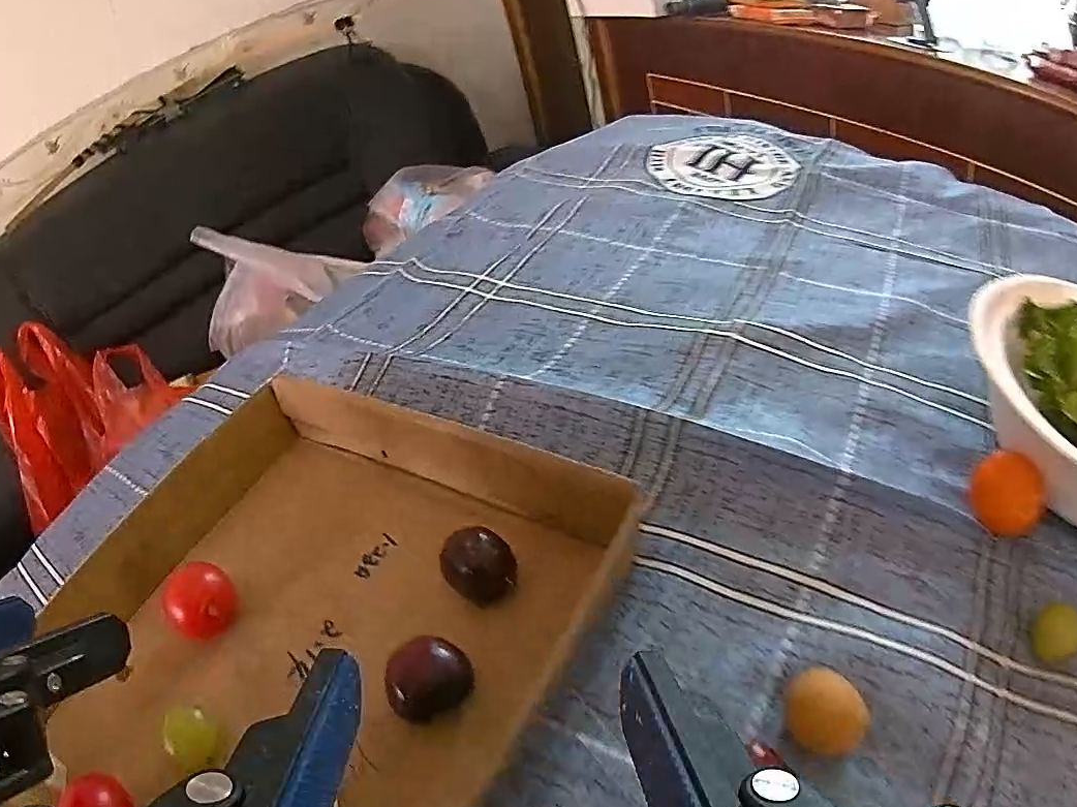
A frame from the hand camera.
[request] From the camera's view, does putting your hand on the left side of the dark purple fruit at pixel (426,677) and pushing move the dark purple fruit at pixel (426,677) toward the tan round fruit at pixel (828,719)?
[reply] Yes
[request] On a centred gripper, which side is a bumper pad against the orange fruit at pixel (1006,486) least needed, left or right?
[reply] Left
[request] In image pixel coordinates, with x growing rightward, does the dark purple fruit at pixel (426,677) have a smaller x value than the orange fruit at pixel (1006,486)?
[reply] Yes
